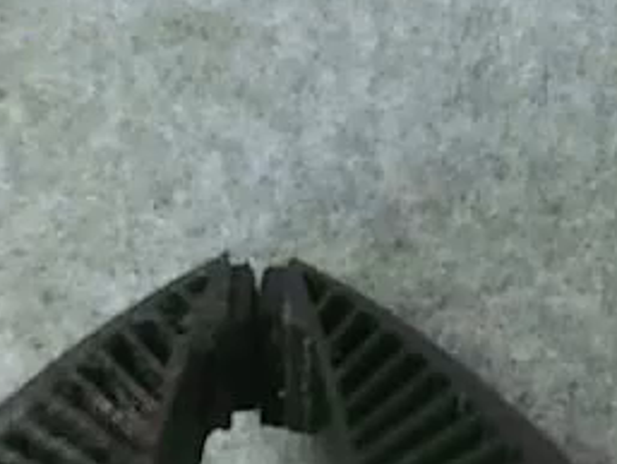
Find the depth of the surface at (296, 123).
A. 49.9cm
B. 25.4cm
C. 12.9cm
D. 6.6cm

C. 12.9cm

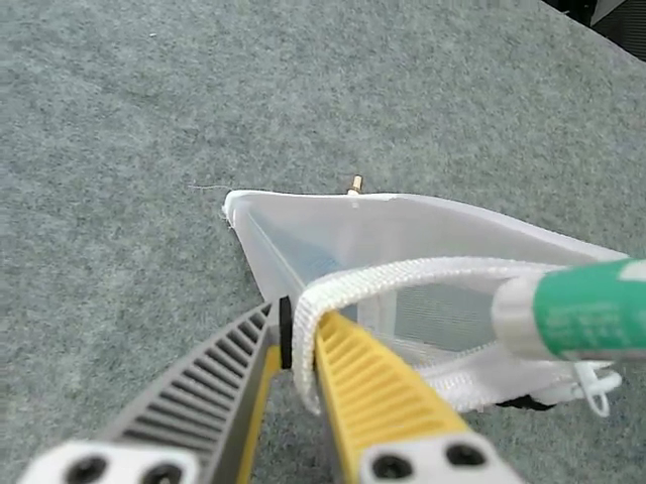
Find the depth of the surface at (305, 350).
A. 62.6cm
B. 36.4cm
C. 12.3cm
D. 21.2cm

C. 12.3cm

